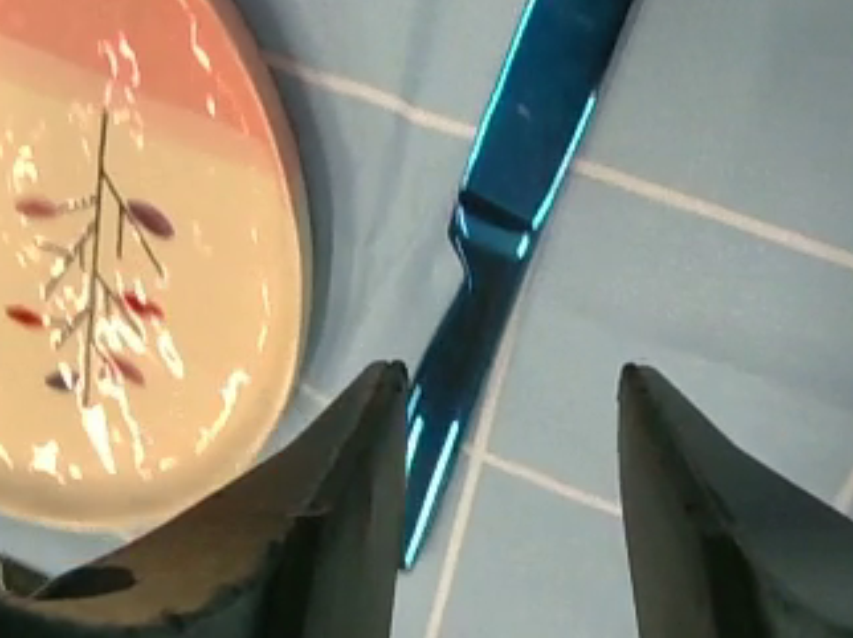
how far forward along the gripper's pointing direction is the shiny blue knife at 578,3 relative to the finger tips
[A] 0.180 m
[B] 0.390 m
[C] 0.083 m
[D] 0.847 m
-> [C] 0.083 m
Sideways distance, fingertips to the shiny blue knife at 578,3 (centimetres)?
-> 1.3 cm to the right
